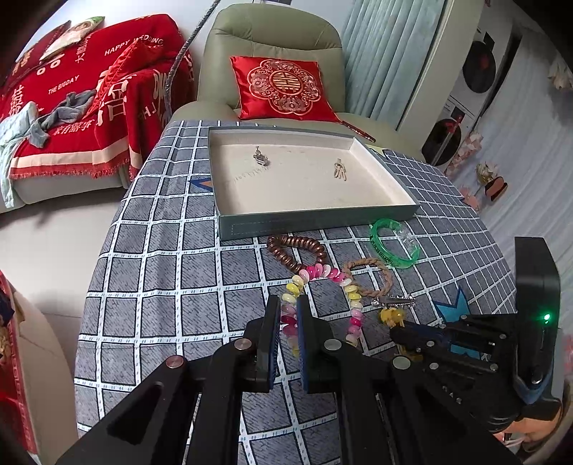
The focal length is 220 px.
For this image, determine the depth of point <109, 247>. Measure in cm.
17.4 centimetres, roughly.
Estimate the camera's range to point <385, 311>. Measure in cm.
The camera is 19.5 centimetres from point <385, 311>.
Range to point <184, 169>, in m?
It's 0.279 metres away.
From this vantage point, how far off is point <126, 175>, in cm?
Roughly 70.4 centimetres.
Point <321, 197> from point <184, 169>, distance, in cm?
It's about 19.9 centimetres.
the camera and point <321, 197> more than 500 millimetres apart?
no
